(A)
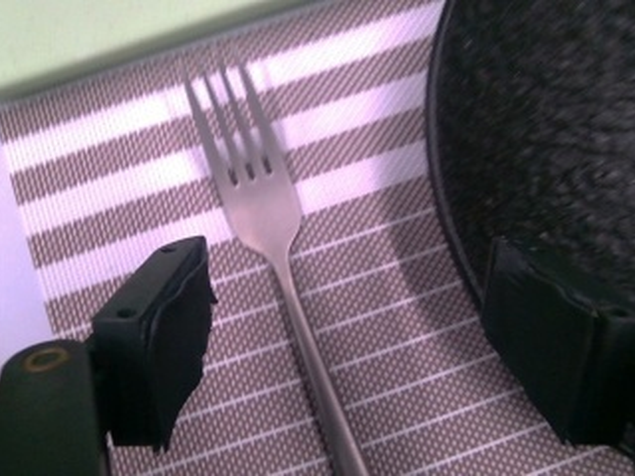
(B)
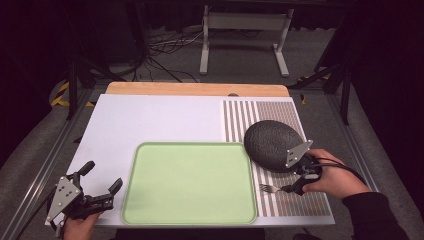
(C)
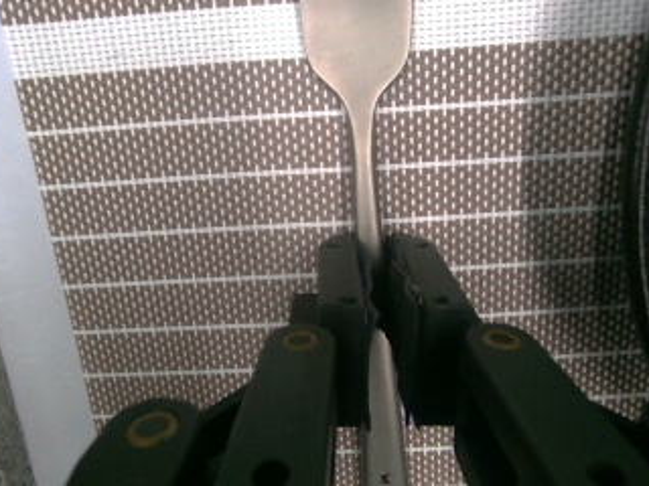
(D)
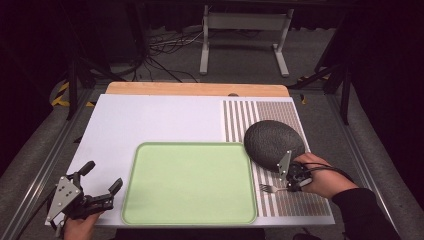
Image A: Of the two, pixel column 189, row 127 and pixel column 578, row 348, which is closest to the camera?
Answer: pixel column 578, row 348
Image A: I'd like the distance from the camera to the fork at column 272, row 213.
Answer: 14.3 centimeters
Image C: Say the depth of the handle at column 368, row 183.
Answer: 10.2 centimeters
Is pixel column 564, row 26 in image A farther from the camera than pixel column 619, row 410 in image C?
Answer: yes
